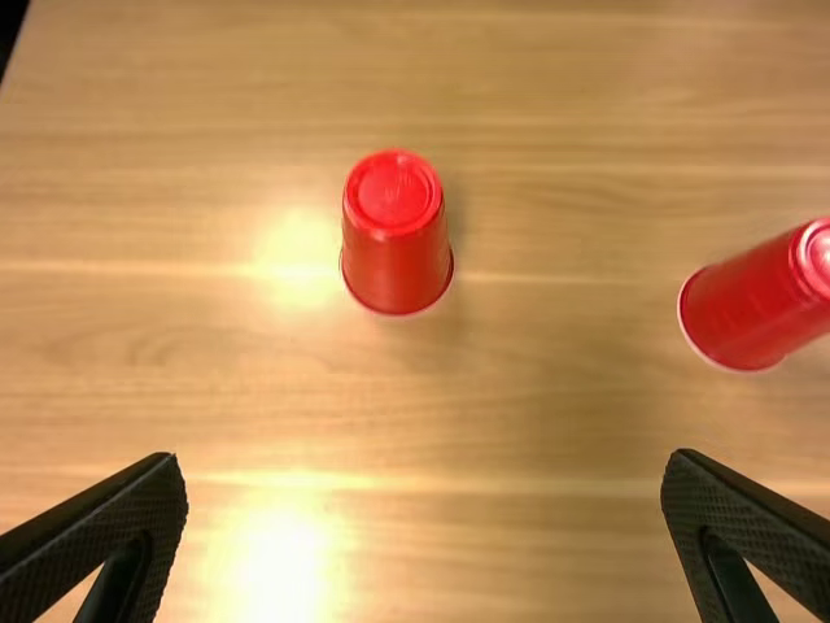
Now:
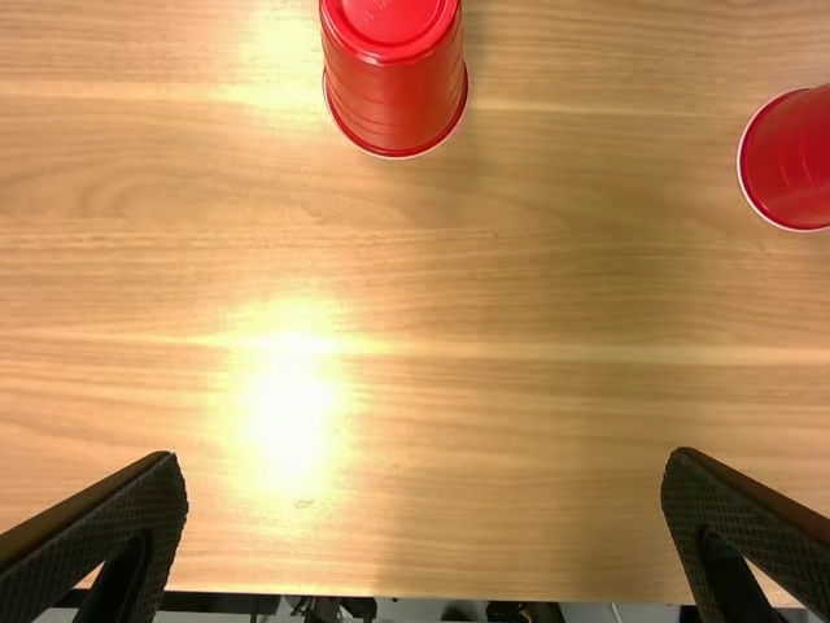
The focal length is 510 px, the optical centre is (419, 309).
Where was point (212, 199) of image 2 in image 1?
[240, 351]
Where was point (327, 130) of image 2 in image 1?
[341, 296]
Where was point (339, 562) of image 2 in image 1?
out of view
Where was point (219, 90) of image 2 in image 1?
[256, 267]
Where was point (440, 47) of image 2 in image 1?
[430, 227]
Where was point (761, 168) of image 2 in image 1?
[697, 321]
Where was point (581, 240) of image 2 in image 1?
[556, 384]
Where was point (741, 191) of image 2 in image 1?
[686, 341]
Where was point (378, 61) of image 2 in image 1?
[383, 238]
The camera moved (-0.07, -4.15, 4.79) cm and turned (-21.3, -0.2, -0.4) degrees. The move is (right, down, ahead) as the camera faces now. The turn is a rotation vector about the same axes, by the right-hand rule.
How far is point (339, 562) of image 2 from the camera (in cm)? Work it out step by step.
Match in image 1: out of view, so can't triangulate
Estimated depth ≈ 35.3 cm
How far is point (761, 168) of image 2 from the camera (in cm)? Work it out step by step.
Match in image 1: (697, 321)
Lens distortion: small
Without the rotation = (697, 321) rotated by (21.3, 0.2, 0.4) degrees = (717, 126)
Shift in x = 717 - 761 = -44 px
Pixels from centre = 717 - 419 = 298 px
Depth = (focal length · move right - pixels from centre · move ahead) / shift = (510 · (-0.07) - 298 · 4.79) / (-44) = (-35.7 - 1427.42) / (-44) = -1463.12 / (-44) = 33.3 cm
